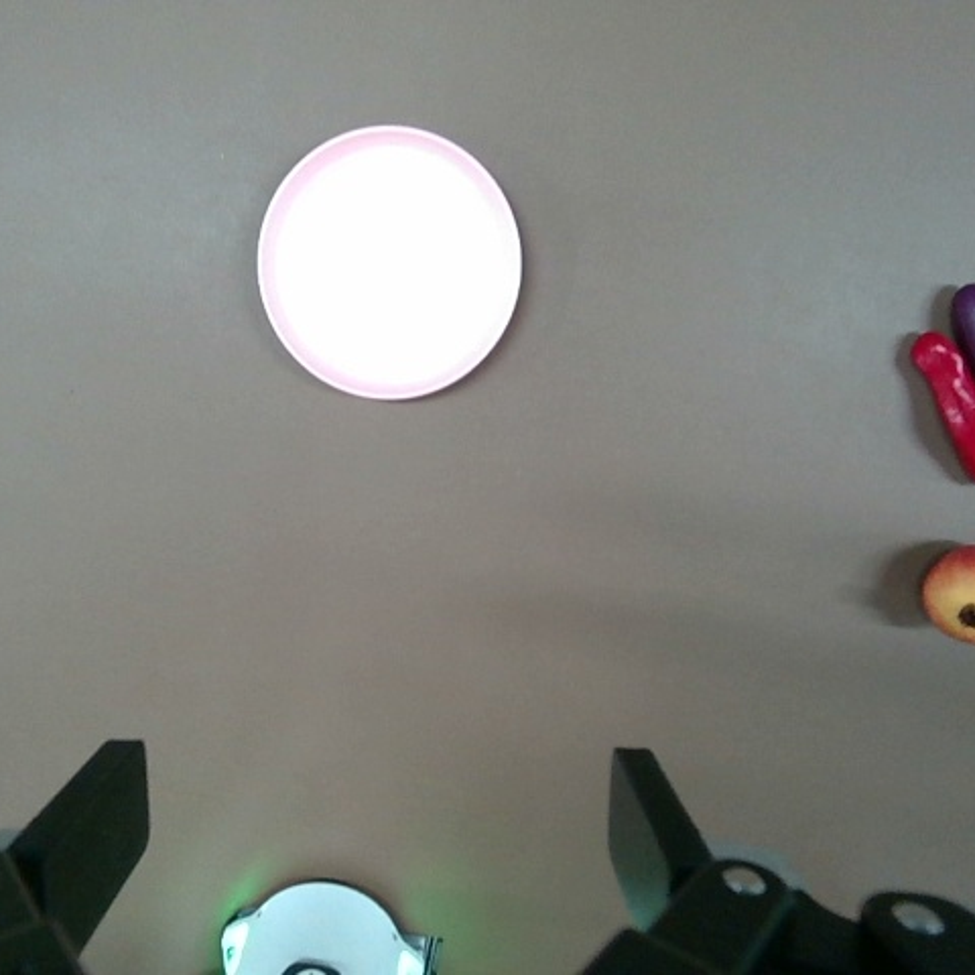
Give me the width of the pink plate, please. 19.7 centimeters
